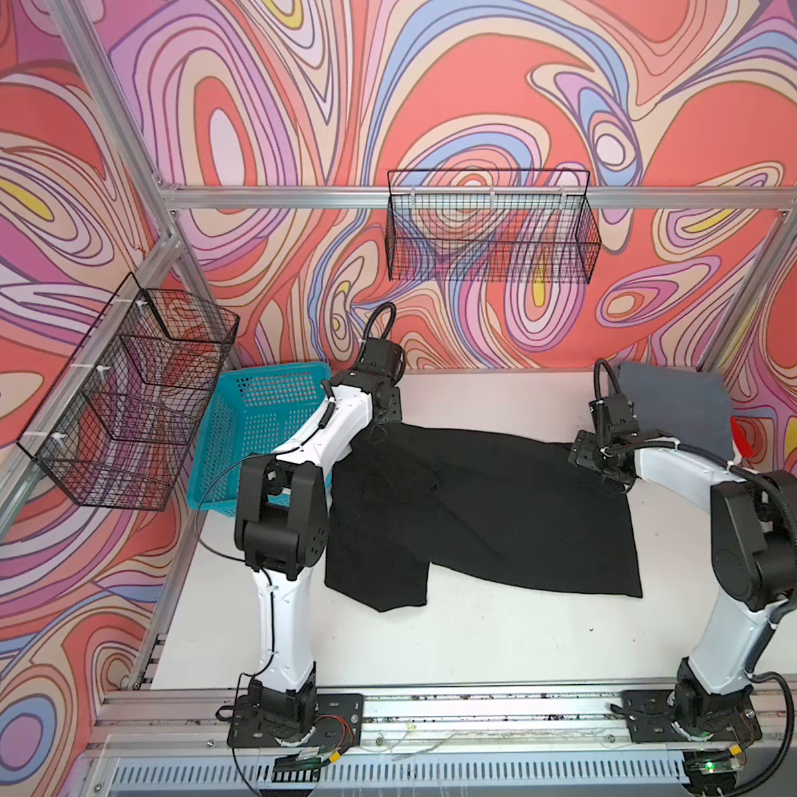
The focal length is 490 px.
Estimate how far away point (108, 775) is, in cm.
70.4
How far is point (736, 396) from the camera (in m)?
1.17
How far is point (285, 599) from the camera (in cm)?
58.4
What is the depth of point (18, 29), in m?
0.64
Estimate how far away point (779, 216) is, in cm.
96.4
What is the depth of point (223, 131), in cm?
86.1
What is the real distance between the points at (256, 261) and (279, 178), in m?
0.20
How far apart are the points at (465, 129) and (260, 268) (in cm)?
51.6
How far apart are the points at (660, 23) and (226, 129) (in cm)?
74.1
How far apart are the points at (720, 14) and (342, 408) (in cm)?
83.5
